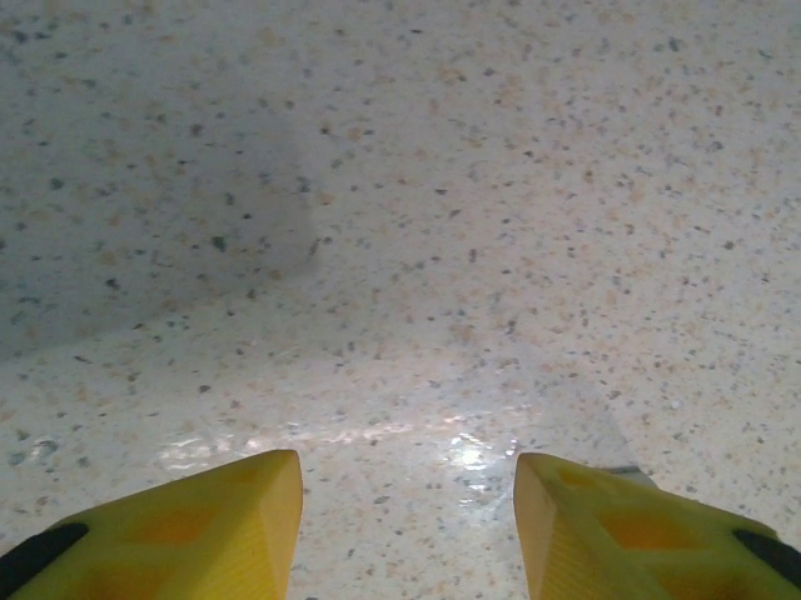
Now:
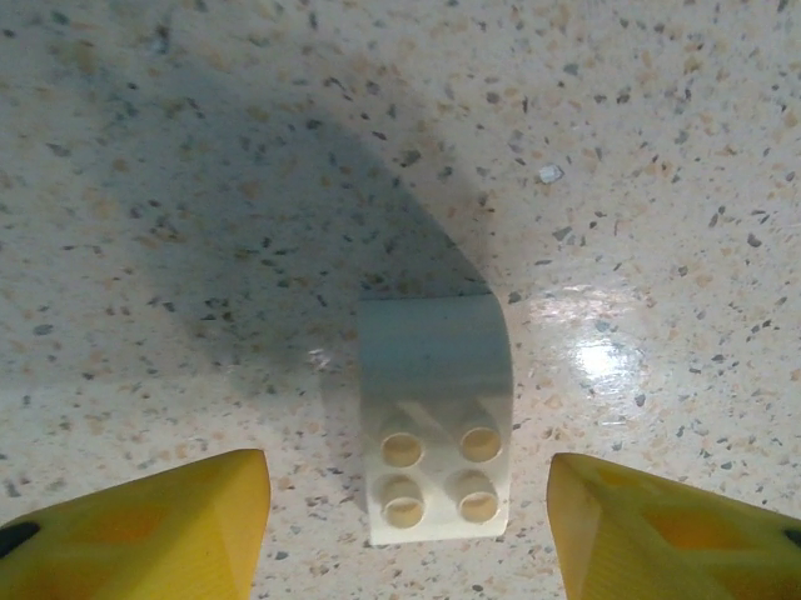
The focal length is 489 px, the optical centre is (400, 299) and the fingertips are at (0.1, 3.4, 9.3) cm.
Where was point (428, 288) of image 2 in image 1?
[609, 467]
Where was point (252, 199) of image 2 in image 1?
[532, 415]
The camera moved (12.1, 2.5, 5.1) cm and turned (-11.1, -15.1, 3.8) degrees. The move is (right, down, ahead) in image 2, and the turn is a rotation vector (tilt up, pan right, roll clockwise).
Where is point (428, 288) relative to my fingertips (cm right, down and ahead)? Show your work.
Same point in image 1: (609, 467)
Lens distortion: small
Without the rotation = (609, 467) rotated by (11.1, 15.1, -3.8) degrees = (779, 365)
Parallax in x = 779 - 428 = 351 px
Pixels from centre = 779 - 400 = 379 px
Depth = (focal length * move right - pixels from centre * move ahead) / parallax = (489 * 12.1 - 379 * 5.1) / 351 = (5916.9 - 1932.9) / 351 = 3984 / 351 = 11.4 cm
Right of the camera = (x - centre x) * depth / focal length = (428 - 400) * 11.4 / 489 = 0.7 cm
Down from the camera = (y - centre y) * depth / focal length = (288 - 299) * 11.4 / 489 = -0.3 cm
From the fingertips = (right, down, depth) - fingertips = (0.7, -0.3, 11.4) - (0.1, 3.4, 9.3) = (0.6, -3.7, 2.1) cm
Would closing now pinch that exact spot? no
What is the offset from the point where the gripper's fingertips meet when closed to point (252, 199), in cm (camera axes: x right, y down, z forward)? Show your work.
Same point in image 1: (532, 415)
Lens distortion: small
Without the rotation = (532, 415) rotated by (11.1, 15.1, -3.8) degrees = (684, 311)
Parallax in x = 684 - 252 = 432 px
Pixels from centre = 684 - 400 = 284 px
Depth = (focal length * move right - pixels from centre * move ahead) / parallax = (489 * 12.1 - 284 * 5.1) / 432 = (5916.9 - 1448.4) / 432 = 4468.5 / 432 = 10.3 cm
Right of the camera = (x - centre x) * depth / focal length = (252 - 400) * 10.3 / 489 = -3.1 cm
Down from the camera = (y - centre y) * depth / focal length = (199 - 299) * 10.3 / 489 = -2.1 cm
From the fingertips = (right, down, depth) - fingertips = (-3.1, -2.1, 10.3) - (0.1, 3.4, 9.3) = (-3.2, -5.5, 1.0) cm
Would closing now pinch that exact spot? no
